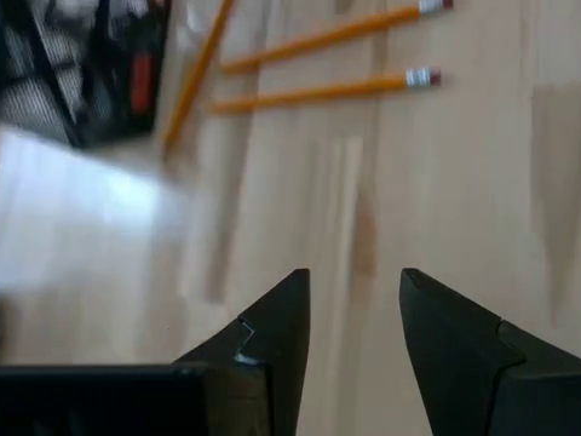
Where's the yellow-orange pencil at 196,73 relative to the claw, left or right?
left
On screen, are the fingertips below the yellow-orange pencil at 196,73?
yes
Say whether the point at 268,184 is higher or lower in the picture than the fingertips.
higher
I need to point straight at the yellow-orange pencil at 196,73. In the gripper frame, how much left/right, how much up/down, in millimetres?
left: 118 millimetres; up: 60 millimetres
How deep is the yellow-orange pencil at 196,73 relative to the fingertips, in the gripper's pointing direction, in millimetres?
about 247 millimetres
